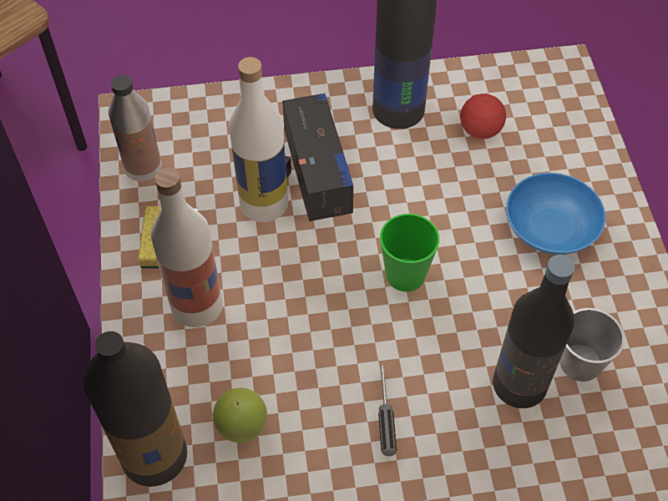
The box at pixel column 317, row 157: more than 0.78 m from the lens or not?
Yep
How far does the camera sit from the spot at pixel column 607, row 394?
1.35 m from the camera.
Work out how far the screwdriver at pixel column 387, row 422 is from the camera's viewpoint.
Maybe 1.31 m.
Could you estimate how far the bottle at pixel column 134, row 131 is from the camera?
The camera is 1.46 m from the bottle at pixel column 134, row 131.
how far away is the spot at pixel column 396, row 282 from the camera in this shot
The camera is 1.43 m from the spot at pixel column 396, row 282.
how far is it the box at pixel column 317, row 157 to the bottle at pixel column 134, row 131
That's roughly 0.28 m.
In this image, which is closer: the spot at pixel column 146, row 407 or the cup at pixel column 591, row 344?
The spot at pixel column 146, row 407 is nearer.
